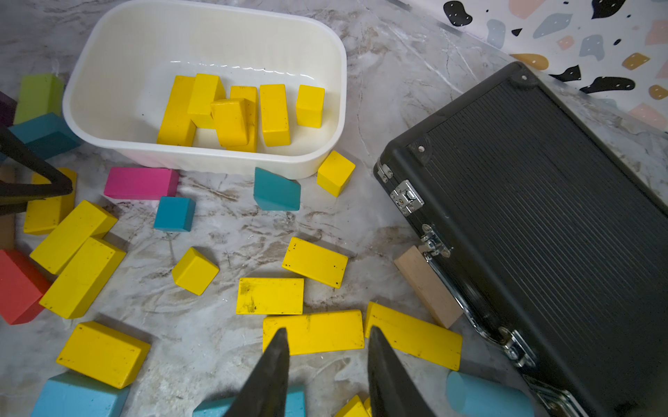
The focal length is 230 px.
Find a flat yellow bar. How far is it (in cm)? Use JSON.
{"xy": [314, 330], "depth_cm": 21.2}
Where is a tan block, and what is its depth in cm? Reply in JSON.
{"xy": [426, 285], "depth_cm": 23.3}
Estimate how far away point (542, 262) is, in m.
0.200
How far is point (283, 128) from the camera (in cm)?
24.8
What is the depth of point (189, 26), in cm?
25.9
